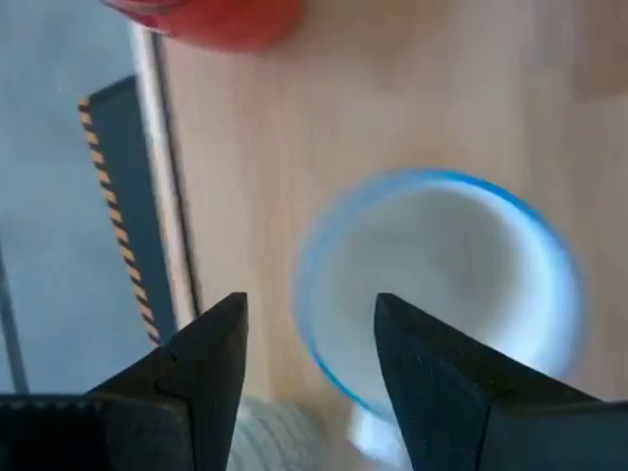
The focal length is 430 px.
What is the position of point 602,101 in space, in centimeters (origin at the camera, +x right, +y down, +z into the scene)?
(16.1, -7.5, 25.1)

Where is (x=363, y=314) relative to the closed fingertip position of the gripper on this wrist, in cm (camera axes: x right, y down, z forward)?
(2.7, 2.6, 13.7)

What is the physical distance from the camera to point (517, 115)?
0.22 m

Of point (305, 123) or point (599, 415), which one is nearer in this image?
point (599, 415)

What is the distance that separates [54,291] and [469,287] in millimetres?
1499

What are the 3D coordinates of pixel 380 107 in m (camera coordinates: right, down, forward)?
(0.035, -0.069, 0.233)

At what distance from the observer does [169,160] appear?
265 millimetres

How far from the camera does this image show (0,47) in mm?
1297

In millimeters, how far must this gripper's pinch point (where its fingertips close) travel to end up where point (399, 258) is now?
141

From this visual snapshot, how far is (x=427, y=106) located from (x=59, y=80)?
1.41 metres

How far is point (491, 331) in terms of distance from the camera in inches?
9.29

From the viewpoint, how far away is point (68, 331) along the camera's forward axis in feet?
4.51

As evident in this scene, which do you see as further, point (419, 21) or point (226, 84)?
point (226, 84)

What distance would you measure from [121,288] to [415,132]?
128.4 cm

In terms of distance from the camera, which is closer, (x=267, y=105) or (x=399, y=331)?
(x=399, y=331)

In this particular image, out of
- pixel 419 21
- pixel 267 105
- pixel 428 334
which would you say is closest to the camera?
pixel 428 334

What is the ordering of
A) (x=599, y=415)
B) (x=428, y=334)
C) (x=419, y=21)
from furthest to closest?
(x=419, y=21) > (x=428, y=334) > (x=599, y=415)

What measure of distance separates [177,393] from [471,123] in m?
0.21

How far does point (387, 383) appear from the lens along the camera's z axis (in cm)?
9.7

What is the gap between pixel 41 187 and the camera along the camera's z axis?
1328 millimetres

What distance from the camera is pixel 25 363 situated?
56.73 inches

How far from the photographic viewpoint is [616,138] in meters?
0.25

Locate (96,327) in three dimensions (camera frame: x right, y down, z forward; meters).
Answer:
(-0.725, 0.307, 1.347)

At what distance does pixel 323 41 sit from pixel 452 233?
126mm

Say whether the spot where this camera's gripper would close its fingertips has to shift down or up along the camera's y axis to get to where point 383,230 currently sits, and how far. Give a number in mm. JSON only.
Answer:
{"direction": "up", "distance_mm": 23}

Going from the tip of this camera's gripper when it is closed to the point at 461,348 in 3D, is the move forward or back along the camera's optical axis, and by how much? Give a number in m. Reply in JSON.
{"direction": "back", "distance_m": 0.033}

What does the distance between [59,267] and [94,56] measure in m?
0.69
